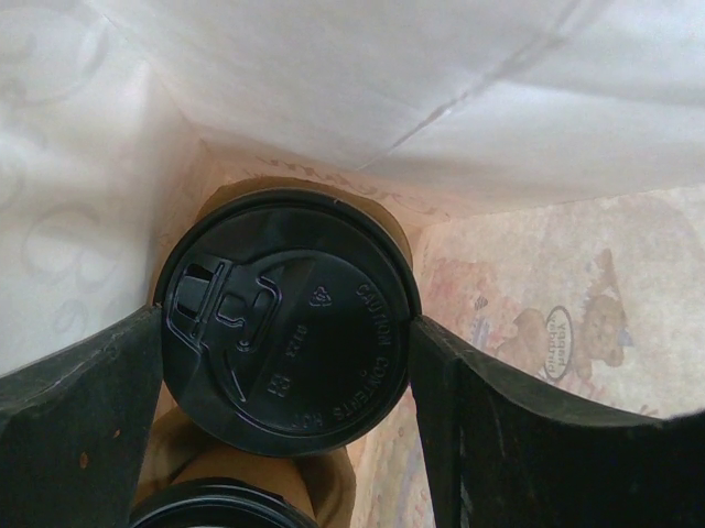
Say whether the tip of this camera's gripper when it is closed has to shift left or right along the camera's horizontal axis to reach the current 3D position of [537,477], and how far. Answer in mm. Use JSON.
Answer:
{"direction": "right", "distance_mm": 46}

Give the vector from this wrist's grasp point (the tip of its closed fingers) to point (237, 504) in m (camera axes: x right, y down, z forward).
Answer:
(-0.019, 0.067, 0.013)

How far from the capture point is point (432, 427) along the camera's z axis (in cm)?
11.7

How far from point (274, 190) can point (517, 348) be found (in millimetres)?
93

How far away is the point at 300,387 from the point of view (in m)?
0.141

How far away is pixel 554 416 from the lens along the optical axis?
0.221ft

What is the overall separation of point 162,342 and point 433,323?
0.080 m

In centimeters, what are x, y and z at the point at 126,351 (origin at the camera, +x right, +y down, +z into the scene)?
(-5.5, 2.1, 10.9)

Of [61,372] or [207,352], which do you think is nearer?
[61,372]

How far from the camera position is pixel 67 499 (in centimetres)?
8.3

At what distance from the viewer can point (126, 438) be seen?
0.359ft

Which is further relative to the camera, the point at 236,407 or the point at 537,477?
the point at 236,407

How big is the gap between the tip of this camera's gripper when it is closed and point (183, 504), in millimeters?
76

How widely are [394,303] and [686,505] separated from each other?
0.308ft

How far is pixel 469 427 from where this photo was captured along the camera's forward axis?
0.300 feet

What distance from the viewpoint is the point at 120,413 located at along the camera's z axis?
0.349 feet

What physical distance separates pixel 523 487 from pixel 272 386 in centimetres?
8.6

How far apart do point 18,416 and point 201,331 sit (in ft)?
0.226

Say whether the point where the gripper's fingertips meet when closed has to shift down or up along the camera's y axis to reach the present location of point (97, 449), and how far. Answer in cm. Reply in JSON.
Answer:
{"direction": "down", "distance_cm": 2.2}

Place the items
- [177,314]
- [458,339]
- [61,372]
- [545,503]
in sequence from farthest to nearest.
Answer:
[177,314]
[458,339]
[61,372]
[545,503]

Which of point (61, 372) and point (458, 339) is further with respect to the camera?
point (458, 339)

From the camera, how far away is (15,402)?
0.071m

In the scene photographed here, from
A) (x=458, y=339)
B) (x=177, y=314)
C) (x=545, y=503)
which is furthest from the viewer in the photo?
(x=177, y=314)

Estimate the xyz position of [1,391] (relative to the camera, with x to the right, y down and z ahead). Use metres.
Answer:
(-0.062, 0.022, 0.077)

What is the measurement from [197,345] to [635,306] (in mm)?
119

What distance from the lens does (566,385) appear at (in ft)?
0.467

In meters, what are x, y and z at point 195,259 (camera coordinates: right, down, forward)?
(-0.046, -0.001, 0.134)
